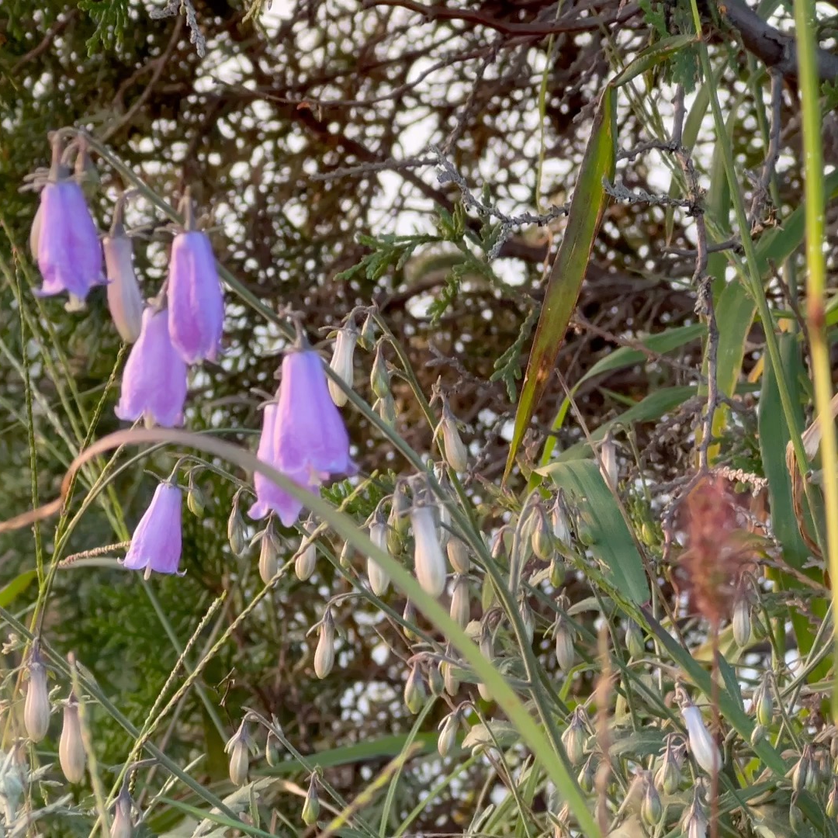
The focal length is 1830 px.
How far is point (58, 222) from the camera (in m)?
0.30
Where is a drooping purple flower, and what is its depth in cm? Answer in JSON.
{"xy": [195, 297], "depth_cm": 30.2}
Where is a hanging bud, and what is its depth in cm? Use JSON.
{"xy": [123, 279], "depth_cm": 30.5}
